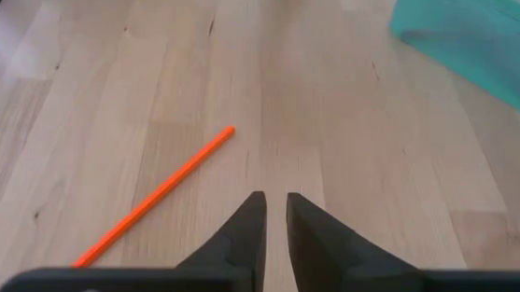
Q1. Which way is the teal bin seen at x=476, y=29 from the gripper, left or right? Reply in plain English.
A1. From what I can see, right.

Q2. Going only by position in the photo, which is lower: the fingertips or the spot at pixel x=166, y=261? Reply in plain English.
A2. The spot at pixel x=166, y=261 is lower in the photo.

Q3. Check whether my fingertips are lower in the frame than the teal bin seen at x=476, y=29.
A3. Yes.

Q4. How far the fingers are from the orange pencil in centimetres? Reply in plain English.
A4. 14.8 cm away.

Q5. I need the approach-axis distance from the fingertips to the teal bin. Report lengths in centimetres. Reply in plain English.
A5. 19.3 cm more.

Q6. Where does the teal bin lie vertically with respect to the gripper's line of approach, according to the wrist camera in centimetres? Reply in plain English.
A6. Around 7.0 cm up, I think.

